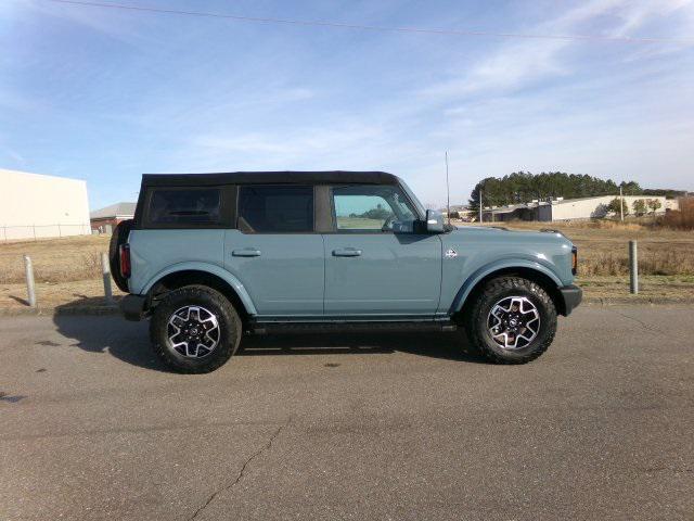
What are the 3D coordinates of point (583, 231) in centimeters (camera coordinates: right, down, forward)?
(2366, -287, 5131)

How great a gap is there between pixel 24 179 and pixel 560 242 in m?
72.9

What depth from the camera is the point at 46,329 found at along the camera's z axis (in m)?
7.45

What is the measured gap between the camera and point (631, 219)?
7431 cm

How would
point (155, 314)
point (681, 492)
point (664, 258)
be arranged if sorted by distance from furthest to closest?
point (664, 258) → point (155, 314) → point (681, 492)

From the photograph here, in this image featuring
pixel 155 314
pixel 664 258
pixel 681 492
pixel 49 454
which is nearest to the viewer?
pixel 681 492

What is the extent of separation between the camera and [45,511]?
273cm

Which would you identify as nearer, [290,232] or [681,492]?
[681,492]

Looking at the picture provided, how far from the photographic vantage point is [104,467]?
127 inches

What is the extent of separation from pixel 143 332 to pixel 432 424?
4.68m

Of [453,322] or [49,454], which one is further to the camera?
[453,322]

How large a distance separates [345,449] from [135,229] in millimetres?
3110

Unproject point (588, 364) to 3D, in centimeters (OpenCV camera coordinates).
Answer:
(239, 103, 510)

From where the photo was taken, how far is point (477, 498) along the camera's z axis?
2779 mm

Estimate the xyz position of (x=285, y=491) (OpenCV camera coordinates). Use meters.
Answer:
(-0.35, 1.30, 2.91)

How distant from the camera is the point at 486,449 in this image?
10.9 feet

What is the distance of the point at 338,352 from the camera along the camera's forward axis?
18.7ft

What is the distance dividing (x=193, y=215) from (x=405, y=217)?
2110 mm

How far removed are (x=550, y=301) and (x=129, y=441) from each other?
3.92 m

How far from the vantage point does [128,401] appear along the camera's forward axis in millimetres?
4363

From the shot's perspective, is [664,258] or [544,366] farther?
[664,258]

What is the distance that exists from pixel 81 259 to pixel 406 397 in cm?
2104

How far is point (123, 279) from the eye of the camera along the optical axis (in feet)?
17.5
